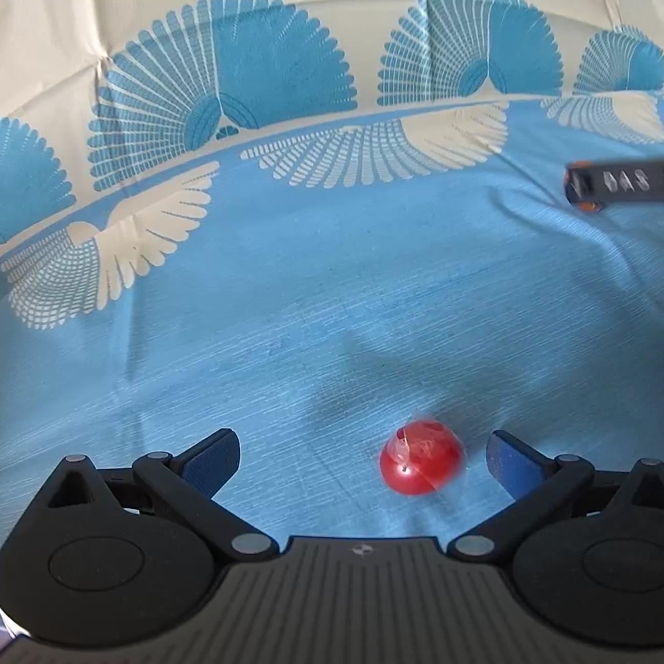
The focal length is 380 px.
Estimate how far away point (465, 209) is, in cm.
25.2
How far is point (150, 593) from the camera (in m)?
0.04
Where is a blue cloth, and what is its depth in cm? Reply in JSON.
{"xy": [326, 286], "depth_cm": 22.4}
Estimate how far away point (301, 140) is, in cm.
32.6
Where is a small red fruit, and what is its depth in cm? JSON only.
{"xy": [421, 464], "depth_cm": 13.7}
